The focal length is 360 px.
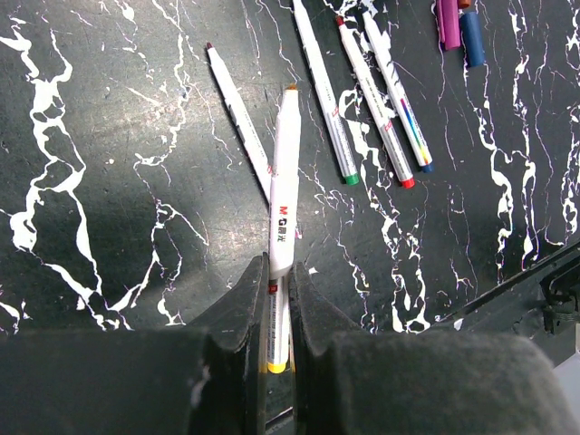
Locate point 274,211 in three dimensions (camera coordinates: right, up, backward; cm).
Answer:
(-0.3, 0.3, -12.6)

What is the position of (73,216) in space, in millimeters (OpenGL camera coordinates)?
(-115, 2, -194)

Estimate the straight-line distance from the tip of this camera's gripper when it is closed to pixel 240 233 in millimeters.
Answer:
90

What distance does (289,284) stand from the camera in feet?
0.386

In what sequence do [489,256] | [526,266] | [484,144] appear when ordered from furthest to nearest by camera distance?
[526,266], [489,256], [484,144]

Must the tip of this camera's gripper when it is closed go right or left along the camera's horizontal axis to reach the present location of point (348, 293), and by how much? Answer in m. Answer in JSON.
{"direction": "right", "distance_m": 0.052}

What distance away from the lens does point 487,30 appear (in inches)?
11.97

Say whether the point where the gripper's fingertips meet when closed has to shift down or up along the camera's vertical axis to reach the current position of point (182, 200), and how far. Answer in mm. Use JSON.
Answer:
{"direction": "up", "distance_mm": 31}

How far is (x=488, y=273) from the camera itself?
343 mm

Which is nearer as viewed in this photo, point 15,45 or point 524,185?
point 15,45

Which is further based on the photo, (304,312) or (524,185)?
(524,185)

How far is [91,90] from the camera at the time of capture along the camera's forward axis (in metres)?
0.190

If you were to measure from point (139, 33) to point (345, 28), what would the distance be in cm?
13.4

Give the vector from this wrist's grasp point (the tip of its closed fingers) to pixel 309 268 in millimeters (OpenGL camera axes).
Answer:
(20, -17, -110)

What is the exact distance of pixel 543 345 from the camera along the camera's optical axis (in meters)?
0.395

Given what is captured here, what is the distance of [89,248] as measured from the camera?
19.9cm

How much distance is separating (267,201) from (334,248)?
0.213 ft

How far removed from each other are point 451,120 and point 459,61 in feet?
0.161

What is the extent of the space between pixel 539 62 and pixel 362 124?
0.217m

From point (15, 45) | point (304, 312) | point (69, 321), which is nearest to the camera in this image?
point (304, 312)

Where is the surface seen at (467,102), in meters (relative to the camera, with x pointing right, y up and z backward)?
(0.158, 0.101, -0.305)

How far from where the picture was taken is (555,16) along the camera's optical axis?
33.9 centimetres

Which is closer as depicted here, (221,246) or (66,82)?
(66,82)

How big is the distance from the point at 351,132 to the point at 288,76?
0.061 m

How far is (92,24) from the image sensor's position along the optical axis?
187 mm

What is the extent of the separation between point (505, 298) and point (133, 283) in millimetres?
351

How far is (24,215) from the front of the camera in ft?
0.605
